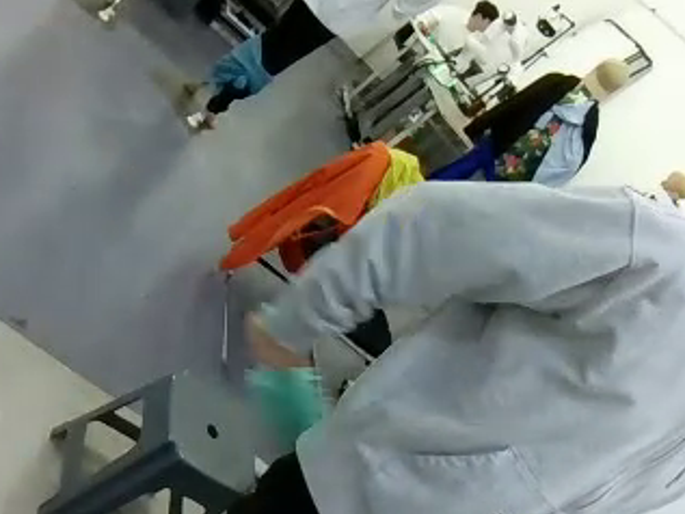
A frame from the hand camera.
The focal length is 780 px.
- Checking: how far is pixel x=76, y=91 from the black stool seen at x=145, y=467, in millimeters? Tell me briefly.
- The distance separating pixel x=76, y=91 and the black stool seen at x=145, y=467 is roughly 1911 millimeters.
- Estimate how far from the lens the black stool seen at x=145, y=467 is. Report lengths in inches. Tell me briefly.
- The camera is separated from the black stool seen at x=145, y=467 by 63 inches.
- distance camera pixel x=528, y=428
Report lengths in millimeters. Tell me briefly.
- From the viewpoint of this photo, pixel x=528, y=428 is 838 millimeters away.
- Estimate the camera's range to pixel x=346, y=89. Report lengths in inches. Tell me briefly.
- From the viewpoint of this photo, pixel x=346, y=89 is 253 inches away.
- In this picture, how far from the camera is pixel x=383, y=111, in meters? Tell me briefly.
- Looking through the camera, pixel x=383, y=111 is about 5.69 meters away.
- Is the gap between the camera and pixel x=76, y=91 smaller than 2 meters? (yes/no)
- No
